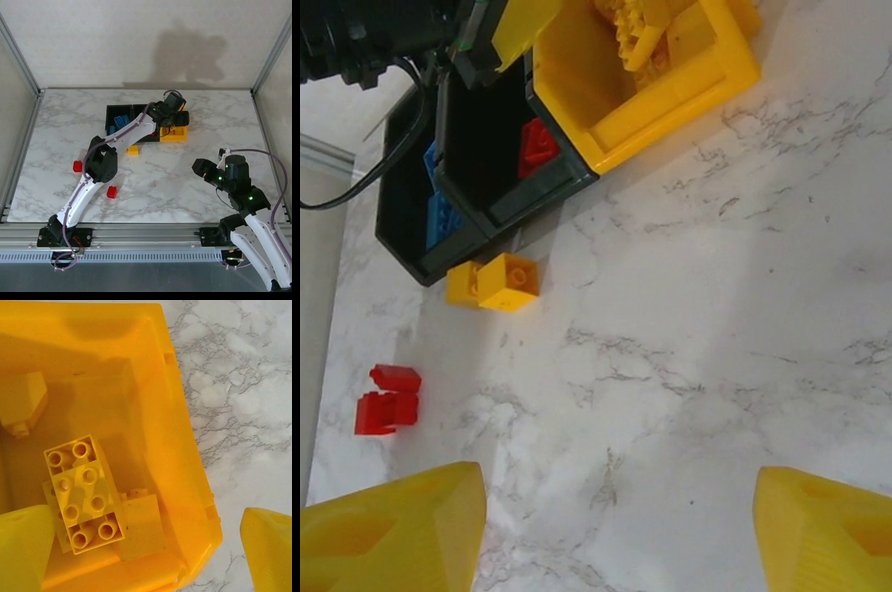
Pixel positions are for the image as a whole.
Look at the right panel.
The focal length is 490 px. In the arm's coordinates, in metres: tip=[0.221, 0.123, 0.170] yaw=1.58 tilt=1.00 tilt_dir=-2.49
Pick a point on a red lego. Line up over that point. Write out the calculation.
Red lego: pixel (536, 145)
Going straight down, the gripper lands at: (879, 473)
Error right in the picture ≈ -0.189 m
Error up in the picture ≈ 0.227 m
Picture right, in the arm's axes = (cos(yaw), sin(yaw)) = (cos(1.58), sin(1.58)) = (-0.009, 1.000)
Picture up, in the arm's axes = (-sin(yaw), cos(yaw)) = (-1.000, -0.009)
Move = error right * picture right + error up * picture up = -0.189 * (-0.009, 1.000) + 0.227 * (-1.000, -0.009) = (-0.225, -0.191) m
Goal = tip + move = (0.221, 0.123) + (-0.225, -0.191) = (-0.004, -0.068) m
Distance to move = sqrt((-0.225)^2 + (-0.191)^2) = 0.295 m
Already lined up (within 0.02 m)? 0.295 >= 0.02, so no
